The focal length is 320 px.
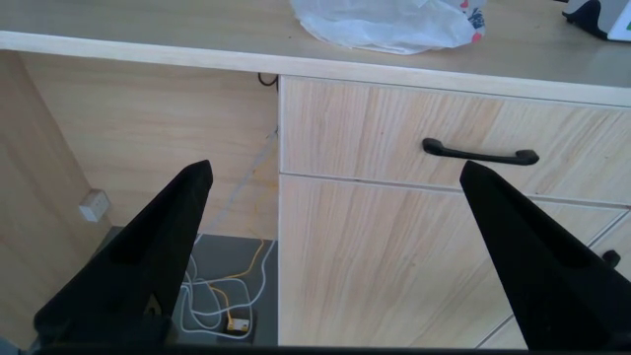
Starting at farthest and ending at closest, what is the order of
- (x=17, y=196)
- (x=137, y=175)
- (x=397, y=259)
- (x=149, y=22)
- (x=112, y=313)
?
(x=137, y=175), (x=17, y=196), (x=397, y=259), (x=149, y=22), (x=112, y=313)

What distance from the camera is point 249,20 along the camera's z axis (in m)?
0.368

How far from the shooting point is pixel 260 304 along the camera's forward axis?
109.9 centimetres

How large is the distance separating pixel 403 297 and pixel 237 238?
0.813 metres

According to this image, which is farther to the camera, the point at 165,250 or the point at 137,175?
the point at 137,175

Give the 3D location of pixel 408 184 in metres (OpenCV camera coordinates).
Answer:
(0.118, 0.004, 0.408)

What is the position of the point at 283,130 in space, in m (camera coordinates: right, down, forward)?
(-0.034, -0.056, 0.356)

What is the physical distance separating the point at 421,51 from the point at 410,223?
0.756 feet

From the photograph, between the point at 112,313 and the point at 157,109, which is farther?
the point at 157,109

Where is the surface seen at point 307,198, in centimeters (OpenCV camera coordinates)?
(-1.0, 2.3, 42.8)

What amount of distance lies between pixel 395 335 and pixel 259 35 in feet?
2.161

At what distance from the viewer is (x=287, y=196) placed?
427 millimetres

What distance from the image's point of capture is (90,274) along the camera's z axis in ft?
0.242

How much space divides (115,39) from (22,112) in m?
0.795

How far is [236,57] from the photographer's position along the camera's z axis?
0.311m

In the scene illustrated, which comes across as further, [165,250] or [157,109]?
[157,109]

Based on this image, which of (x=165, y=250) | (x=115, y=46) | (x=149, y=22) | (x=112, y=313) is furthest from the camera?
(x=149, y=22)

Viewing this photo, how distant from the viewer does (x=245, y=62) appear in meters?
0.313

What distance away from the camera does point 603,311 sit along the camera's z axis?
6.7 centimetres

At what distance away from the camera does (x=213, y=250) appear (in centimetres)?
122.4

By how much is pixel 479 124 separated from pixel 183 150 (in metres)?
0.882

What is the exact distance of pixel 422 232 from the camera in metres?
0.467

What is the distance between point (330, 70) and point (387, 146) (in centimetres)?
11.0
